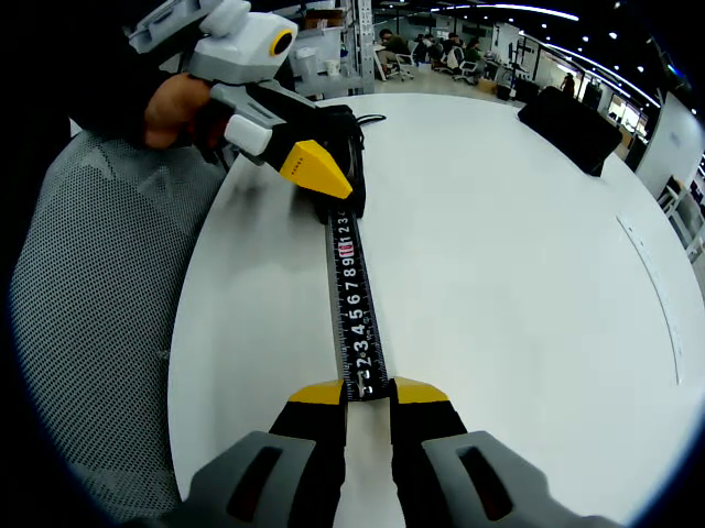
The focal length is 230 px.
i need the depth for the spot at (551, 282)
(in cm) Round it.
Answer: 15 centimeters.
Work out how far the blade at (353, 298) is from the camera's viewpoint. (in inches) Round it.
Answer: 5 inches.
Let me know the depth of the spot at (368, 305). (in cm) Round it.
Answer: 13 centimeters.
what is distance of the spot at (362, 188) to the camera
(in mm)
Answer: 176 millimeters.
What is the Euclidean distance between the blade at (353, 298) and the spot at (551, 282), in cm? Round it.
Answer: 17 centimeters.
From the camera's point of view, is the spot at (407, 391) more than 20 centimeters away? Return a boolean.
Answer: False
